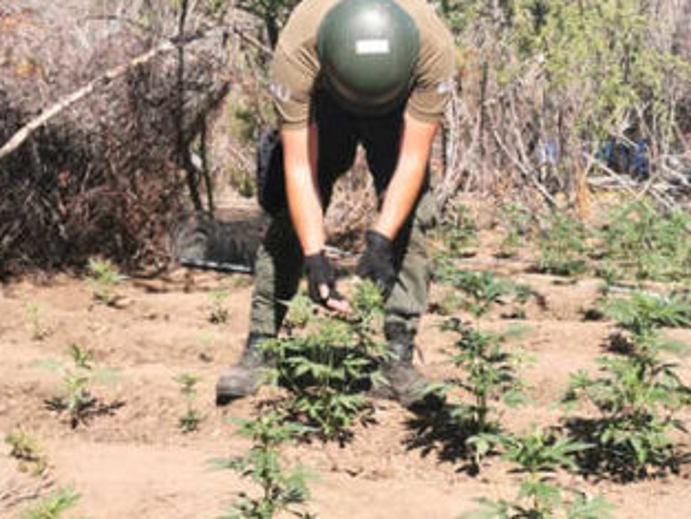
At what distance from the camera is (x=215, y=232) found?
23.4ft

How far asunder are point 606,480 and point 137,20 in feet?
15.7

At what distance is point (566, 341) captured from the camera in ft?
16.3

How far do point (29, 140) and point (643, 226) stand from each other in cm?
418

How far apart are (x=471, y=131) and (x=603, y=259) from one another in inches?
117

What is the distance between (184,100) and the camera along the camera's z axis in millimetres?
6834

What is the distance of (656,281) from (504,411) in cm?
327

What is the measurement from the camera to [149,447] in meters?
3.68

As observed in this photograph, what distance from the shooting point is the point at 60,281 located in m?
6.31

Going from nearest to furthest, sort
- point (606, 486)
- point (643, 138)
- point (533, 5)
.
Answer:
point (606, 486)
point (533, 5)
point (643, 138)

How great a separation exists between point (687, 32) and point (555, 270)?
611 centimetres

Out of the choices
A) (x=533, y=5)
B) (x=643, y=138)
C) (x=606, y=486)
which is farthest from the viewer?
(x=643, y=138)

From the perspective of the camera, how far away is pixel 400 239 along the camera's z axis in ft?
12.6

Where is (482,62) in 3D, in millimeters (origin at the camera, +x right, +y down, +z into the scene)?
(1236, -1759, 8688)

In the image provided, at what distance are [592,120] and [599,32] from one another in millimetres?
2184

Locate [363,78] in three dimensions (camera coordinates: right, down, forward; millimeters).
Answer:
(67, -600, 3283)

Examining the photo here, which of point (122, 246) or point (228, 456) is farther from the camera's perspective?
point (122, 246)

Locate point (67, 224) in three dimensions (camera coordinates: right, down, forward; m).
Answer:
(-1.72, -0.21, 6.44)

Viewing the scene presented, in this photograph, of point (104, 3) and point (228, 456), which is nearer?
point (228, 456)

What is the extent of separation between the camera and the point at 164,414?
155 inches

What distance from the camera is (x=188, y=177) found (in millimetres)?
6838

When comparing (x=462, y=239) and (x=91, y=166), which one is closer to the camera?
(x=91, y=166)

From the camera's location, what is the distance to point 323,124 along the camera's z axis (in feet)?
12.4
